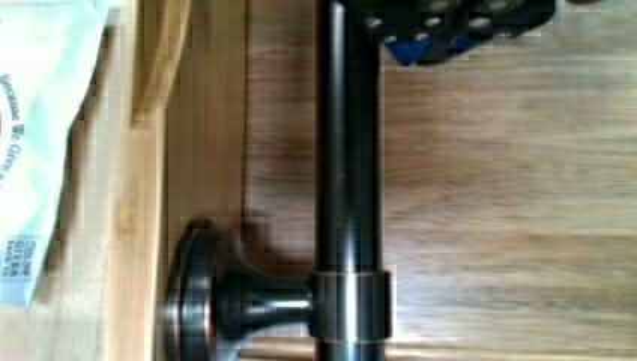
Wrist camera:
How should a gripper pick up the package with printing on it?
Gently, pinching it by an edge

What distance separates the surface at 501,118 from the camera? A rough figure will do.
21 centimeters

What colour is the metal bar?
Very dark brown, almost black

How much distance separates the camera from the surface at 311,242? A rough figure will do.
21 centimeters

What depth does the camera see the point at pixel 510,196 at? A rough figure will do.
21 centimeters

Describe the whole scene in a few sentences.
A dark, shiny metal bar runs up and down the view, held by a round-based bracket fixed to a light wooden piece. Behind it is a brown surface with wood grain, and a pale printed package lies at the left. Part of a black device with metal screws and a bit of blue shows at the top.

